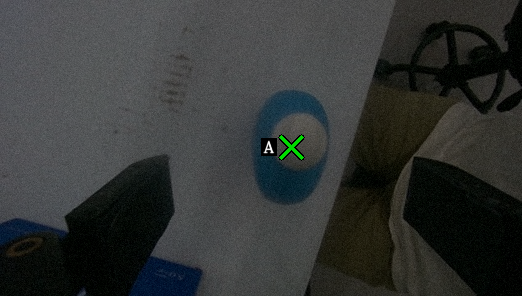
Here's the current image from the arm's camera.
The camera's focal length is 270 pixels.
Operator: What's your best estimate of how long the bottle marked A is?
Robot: Around 0.080 m, longest side.
